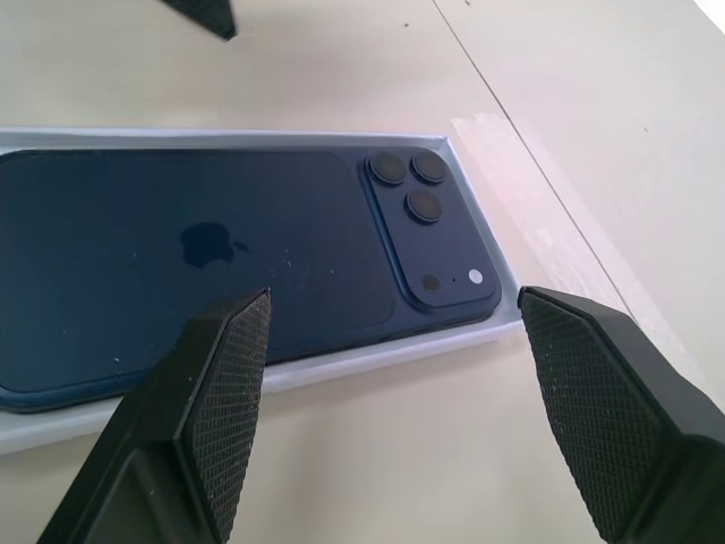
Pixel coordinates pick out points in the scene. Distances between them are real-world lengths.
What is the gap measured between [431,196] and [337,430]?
0.343 feet

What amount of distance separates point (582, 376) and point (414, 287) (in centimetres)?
9.8

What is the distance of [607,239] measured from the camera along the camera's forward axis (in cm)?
26.1

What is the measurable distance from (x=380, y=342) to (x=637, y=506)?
0.105 metres

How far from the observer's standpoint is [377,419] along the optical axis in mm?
150

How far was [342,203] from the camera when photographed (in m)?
0.180

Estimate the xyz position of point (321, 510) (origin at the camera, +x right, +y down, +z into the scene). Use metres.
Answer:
(-0.010, 0.068, 0.127)

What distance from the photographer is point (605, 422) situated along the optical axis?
0.069m

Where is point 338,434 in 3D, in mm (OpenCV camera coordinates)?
(-6, 52, 143)

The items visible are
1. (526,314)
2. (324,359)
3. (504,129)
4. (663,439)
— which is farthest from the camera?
(504,129)

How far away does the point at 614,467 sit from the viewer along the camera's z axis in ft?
0.219

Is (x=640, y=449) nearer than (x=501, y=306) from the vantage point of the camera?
Yes

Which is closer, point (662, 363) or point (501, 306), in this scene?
point (662, 363)

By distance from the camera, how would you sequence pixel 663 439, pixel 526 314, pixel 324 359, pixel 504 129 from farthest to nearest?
pixel 504 129
pixel 324 359
pixel 526 314
pixel 663 439

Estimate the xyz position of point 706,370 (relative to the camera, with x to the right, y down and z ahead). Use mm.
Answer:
(182, 52, 231)

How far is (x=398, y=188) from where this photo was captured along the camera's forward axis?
0.635ft

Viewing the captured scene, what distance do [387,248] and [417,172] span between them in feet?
0.138

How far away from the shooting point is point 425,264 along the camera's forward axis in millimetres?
179

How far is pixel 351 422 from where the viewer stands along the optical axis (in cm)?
14.7

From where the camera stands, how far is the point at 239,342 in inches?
3.12

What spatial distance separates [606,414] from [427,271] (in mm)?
112

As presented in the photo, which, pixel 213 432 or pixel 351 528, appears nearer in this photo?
pixel 213 432
